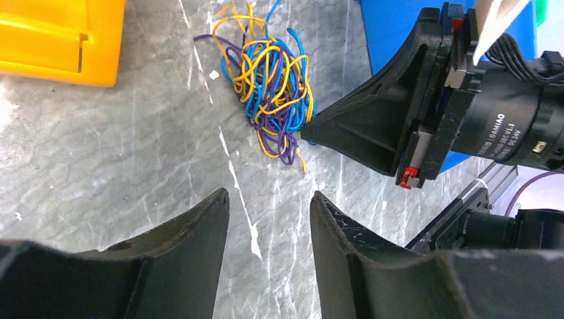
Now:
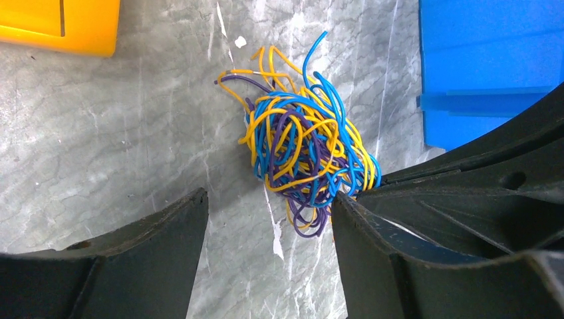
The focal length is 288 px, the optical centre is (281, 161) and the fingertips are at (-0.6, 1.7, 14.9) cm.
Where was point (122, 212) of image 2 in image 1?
[118, 212]
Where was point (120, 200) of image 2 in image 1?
[117, 202]
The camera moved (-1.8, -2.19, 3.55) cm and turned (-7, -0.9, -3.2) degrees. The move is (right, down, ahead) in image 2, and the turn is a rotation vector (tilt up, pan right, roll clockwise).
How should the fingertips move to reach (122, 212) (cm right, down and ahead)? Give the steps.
In image 1: (118, 212)
Lens distortion: small
Corrected for the turn = (118, 212) rotated by (7, 0.9, 3.2) degrees = (124, 167)
Shift in y = 167 - 212 = -45 px
Pixels from centre = 167 - 161 = 6 px
Depth = (focal length * move down - pixels from centre * move ahead) / shift = (288 * (-2.19) - 6 * 3.55) / (-45) = (-630.72 - 21.3) / (-45) = -652.02 / (-45) = 14.5 cm
Right of the camera = (x - centre x) * depth / focal length = (122 - 281) * 14.5 / 288 = -8.0 cm
Down from the camera = (y - centre y) * depth / focal length = (212 - 161) * 14.5 / 288 = 2.6 cm
Offset = (right, down, depth) - fingertips = (-8.0, 2.6, 14.5) - (-0.6, 1.7, 14.9) = (-7.4, 0.9, -0.4) cm
Between the fingers? no
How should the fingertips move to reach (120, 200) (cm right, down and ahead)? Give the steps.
In image 1: (117, 202)
Lens distortion: small
Corrected for the turn = (117, 202) rotated by (7, 0.9, 3.2) degrees = (123, 157)
Shift in y = 157 - 200 = -43 px
Pixels from centre = 157 - 161 = -4 px
Depth = (focal length * move down - pixels from centre * move ahead) / shift = (288 * (-2.19) - (-4) * 3.55) / (-43) = (-630.72 - (-14.2)) / (-43) = -616.52 / (-43) = 14.3 cm
Right of the camera = (x - centre x) * depth / focal length = (120 - 281) * 14.3 / 288 = -8.0 cm
Down from the camera = (y - centre y) * depth / focal length = (200 - 161) * 14.3 / 288 = 1.9 cm
Offset = (right, down, depth) - fingertips = (-8.0, 1.9, 14.3) - (-0.6, 1.7, 14.9) = (-7.4, 0.2, -0.6) cm
Between the fingers? no
